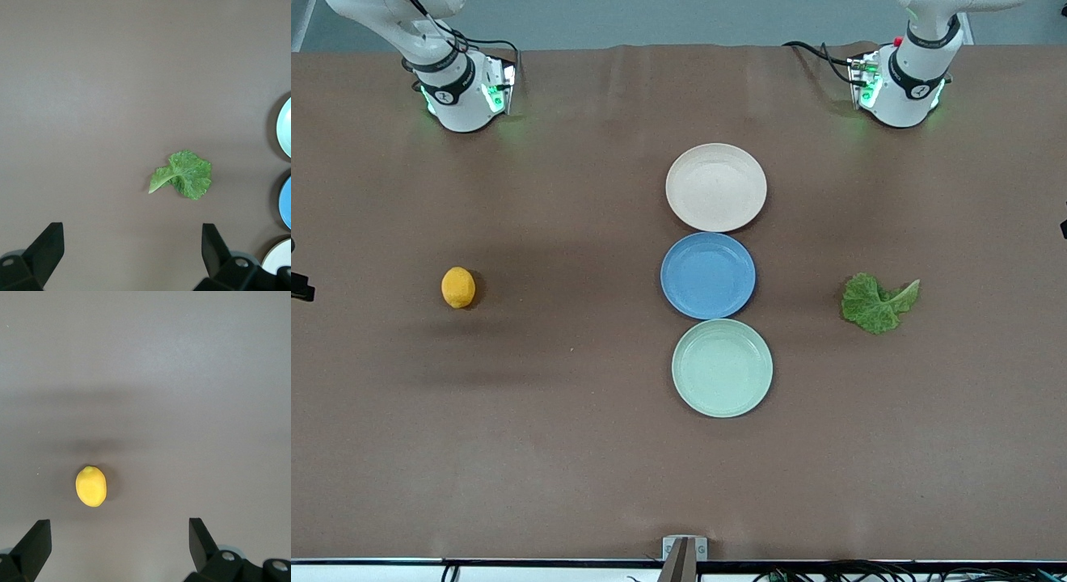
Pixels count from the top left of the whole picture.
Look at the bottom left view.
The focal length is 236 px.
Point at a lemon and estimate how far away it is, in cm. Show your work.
Position in the image: (91, 485)
Edges: (91, 465), (91, 507)
Apparent span = 507 − 465 = 42 px
Physical span ≈ 8.7 cm
Distance = focal length × physical span ÷ apparent span = 236 × 8.7 ÷ 42 = 48.9 cm
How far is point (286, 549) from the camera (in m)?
0.568
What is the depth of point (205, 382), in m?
0.473
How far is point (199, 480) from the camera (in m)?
0.528
